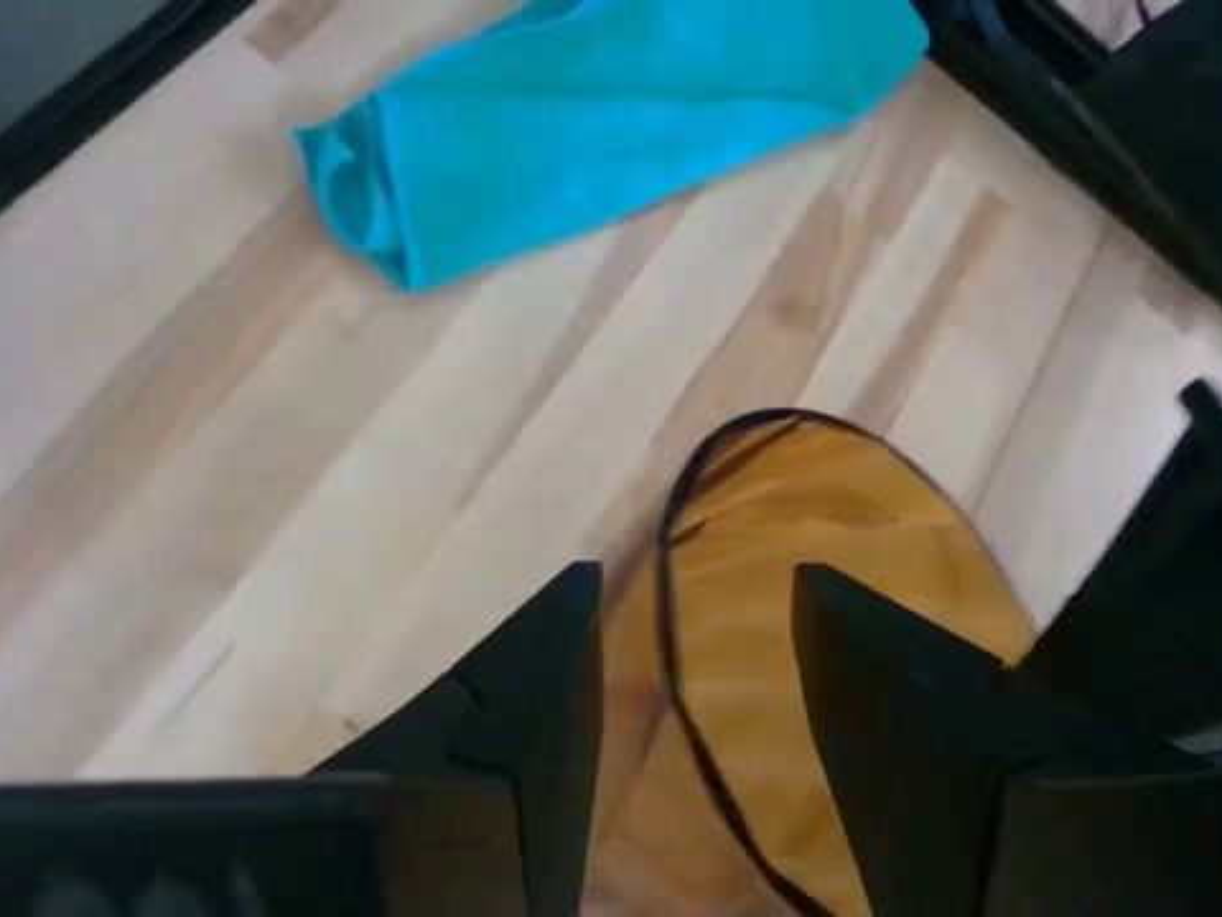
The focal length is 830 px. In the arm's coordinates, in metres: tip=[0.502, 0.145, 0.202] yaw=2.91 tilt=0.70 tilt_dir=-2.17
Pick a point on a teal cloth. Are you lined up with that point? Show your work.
Teal cloth: pixel (607, 100)
Going straight down, the gripper lands at: (504, 666)
Gap right in the picture ≈ 0.027 m
Gap up in the picture ≈ 0.232 m
Picture right, in the arm's axes = (cos(yaw), sin(yaw)) = (cos(2.91), sin(2.91)) = (-0.973, 0.230)
Picture up, in the arm's axes = (-sin(yaw), cos(yaw)) = (-0.230, -0.973)
Move = gap right × picture right + gap up × picture up = 0.027 × (-0.973, 0.230) + 0.232 × (-0.230, -0.973) = (-0.080, -0.220) m
New position = tip + move = (0.502, 0.145) + (-0.080, -0.220) = (0.422, -0.075) m
Distance to move = √((-0.080)² + (-0.220)²) = 0.234 m
Lined up (within 0.02 m)? 0.234 ≥ 0.02, so no
